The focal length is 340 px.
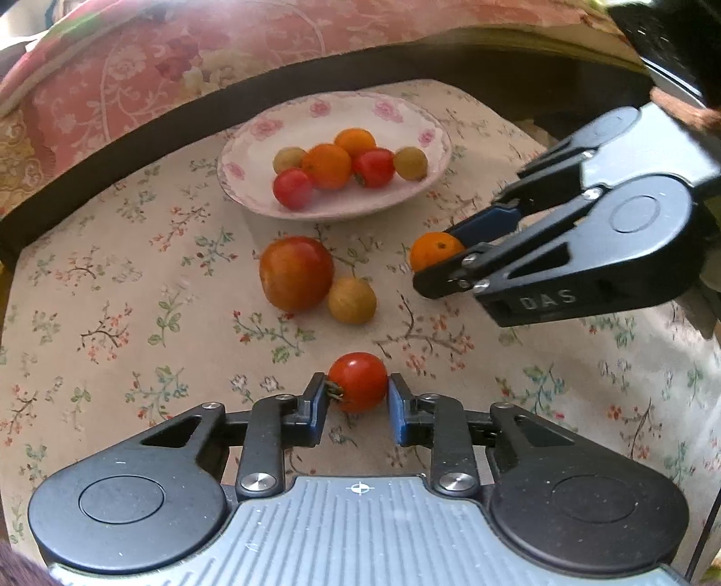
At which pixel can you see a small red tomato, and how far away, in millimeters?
(358, 382), 145 millimeters

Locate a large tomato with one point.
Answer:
(296, 273)

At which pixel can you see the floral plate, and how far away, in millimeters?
(253, 135), 267 millimeters

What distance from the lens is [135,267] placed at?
8.84 inches

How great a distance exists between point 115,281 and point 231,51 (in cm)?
25.1

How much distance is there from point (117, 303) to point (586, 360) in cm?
32.7

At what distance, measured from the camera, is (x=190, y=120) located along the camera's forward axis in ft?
0.943

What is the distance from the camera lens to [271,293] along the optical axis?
17.9 centimetres

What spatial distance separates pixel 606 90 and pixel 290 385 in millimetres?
937

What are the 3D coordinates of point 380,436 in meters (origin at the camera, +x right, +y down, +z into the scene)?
(0.010, 0.067, 0.161)

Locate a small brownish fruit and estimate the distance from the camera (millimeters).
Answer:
(352,300), 181 millimeters

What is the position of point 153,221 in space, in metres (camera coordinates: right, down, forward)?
(-0.182, -0.073, 0.252)

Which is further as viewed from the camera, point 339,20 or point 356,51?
point 356,51

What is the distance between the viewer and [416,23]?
0.300 m

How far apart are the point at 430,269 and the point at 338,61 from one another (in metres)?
0.295

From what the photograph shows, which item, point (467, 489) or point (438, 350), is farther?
point (438, 350)

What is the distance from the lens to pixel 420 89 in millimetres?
348

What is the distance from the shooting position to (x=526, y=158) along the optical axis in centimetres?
27.4

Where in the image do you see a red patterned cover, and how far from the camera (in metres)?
(180, 59), 0.235 metres

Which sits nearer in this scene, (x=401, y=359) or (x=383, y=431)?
(x=383, y=431)

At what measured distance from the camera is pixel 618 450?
14.2 centimetres

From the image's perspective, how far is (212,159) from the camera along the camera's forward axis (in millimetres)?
294
